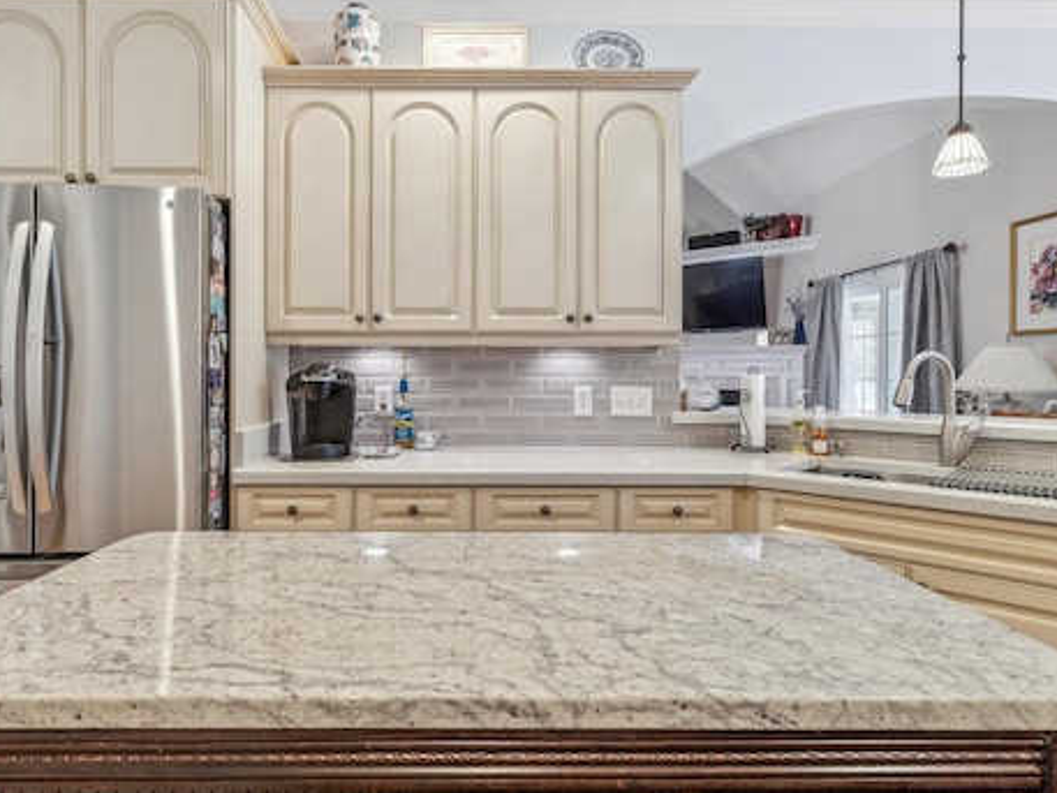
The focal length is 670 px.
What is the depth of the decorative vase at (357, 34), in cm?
264.3
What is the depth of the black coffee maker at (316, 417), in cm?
243.0
